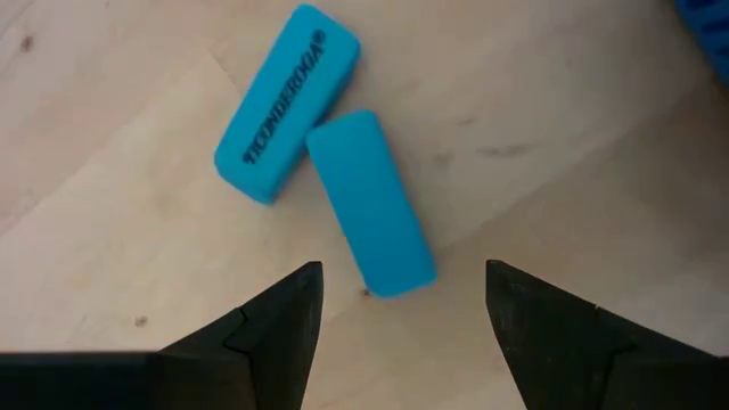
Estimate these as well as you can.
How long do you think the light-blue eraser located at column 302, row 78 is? 2.1in
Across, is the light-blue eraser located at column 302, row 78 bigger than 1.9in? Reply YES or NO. NO
